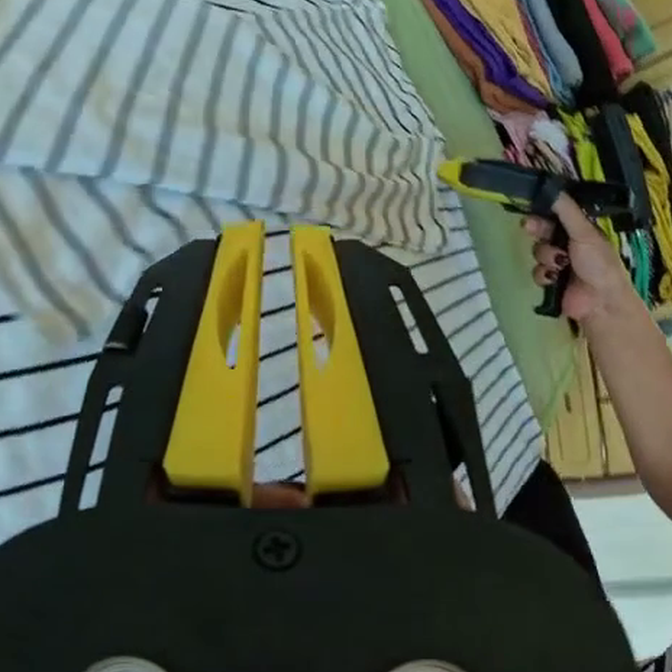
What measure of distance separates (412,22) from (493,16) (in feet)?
0.91

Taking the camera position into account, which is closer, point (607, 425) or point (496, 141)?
point (496, 141)

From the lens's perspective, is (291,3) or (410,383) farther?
(291,3)

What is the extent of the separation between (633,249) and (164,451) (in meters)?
1.16

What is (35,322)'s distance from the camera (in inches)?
7.98

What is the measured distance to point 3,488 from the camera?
7.11 inches

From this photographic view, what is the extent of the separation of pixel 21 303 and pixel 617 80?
1983 millimetres

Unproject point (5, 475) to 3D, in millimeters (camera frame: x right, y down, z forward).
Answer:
(-184, 93, 182)

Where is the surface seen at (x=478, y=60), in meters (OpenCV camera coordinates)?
(0.383, -0.656, 0.830)

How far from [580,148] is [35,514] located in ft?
4.04

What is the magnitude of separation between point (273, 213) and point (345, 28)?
1.285 ft

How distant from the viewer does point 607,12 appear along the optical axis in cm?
109.8

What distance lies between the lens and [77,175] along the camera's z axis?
0.735 ft

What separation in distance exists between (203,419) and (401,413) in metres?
0.04

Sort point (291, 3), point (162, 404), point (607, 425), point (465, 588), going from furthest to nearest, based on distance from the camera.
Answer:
point (607, 425)
point (291, 3)
point (162, 404)
point (465, 588)

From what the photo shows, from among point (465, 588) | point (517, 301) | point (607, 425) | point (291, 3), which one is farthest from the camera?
point (607, 425)

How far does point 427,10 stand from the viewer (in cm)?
81.8

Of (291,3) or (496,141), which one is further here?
(496,141)

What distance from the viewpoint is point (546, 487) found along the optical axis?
2.253ft

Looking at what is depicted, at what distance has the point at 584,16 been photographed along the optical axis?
3.727 feet

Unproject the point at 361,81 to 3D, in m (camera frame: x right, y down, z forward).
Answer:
(0.046, -0.354, 0.501)

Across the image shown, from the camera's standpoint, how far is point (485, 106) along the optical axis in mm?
934

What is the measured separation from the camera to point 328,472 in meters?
0.07
